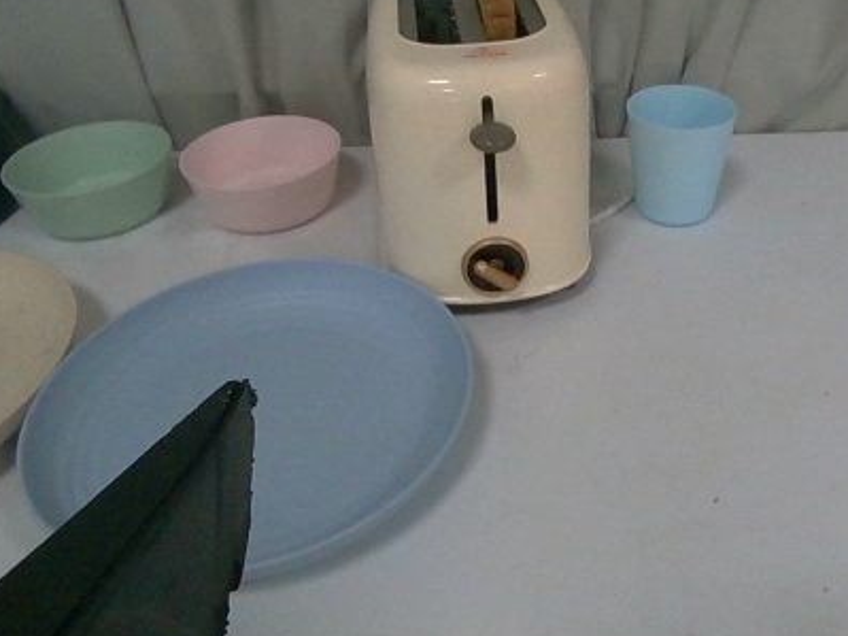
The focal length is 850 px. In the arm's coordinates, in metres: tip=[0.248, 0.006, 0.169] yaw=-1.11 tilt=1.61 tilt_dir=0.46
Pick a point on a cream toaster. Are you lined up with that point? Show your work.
Cream toaster: pixel (479, 120)
Where the gripper would land if lowered straight down: below the picture
Error right in the picture ≈ -0.023 m
Error up in the picture ≈ 0.352 m
Picture right, in the arm's axes = (cos(yaw), sin(yaw)) = (cos(-1.11), sin(-1.11)) = (0.445, -0.896)
Picture up, in the arm's axes = (-sin(yaw), cos(yaw)) = (0.896, 0.445)
Move = error right × picture right + error up × picture up = -0.023 × (0.445, -0.896) + 0.352 × (0.896, 0.445) = (0.305, 0.177) m
Goal = tip + move = (0.248, 0.006) + (0.305, 0.177) = (0.553, 0.183) m
Length of the move = √(0.305² + 0.177²) = 0.353 m
Lined up (within 0.02 m)? 0.353 ≥ 0.02, so no
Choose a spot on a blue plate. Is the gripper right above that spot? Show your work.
Blue plate: pixel (355, 360)
Where the gripper would land if lowered straight down: below the picture
Error right in the picture ≈ -0.099 m
Error up in the picture ≈ 0.311 m
Picture right, in the arm's axes = (cos(yaw), sin(yaw)) = (cos(-1.11), sin(-1.11)) = (0.445, -0.896)
Picture up, in the arm's axes = (-sin(yaw), cos(yaw)) = (0.896, 0.445)
Move = error right × picture right + error up × picture up = -0.099 × (0.445, -0.896) + 0.311 × (0.896, 0.445) = (0.235, 0.227) m
Goal = tip + move = (0.248, 0.006) + (0.235, 0.227) = (0.483, 0.233) m
Length of the move = √(0.235² + 0.227²) = 0.327 m
Lined up (within 0.02 m)? 0.327 ≥ 0.02, so no
